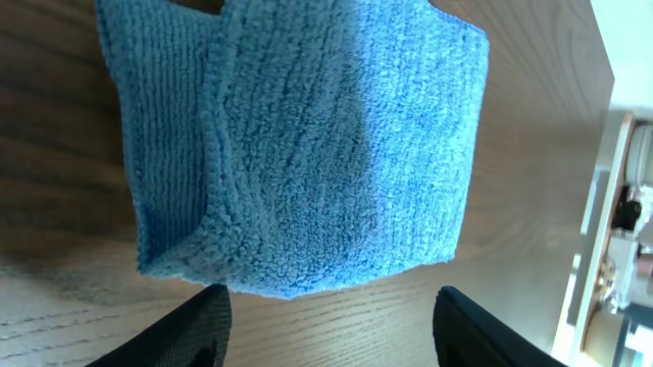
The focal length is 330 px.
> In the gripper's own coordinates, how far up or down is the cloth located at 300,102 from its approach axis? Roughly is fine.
Move the gripper 5 centimetres up.
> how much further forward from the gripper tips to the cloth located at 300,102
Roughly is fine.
It's 4 centimetres.
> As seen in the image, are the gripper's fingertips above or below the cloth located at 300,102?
In the image, the gripper's fingertips are below the cloth located at 300,102.
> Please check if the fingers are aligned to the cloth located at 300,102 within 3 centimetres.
no
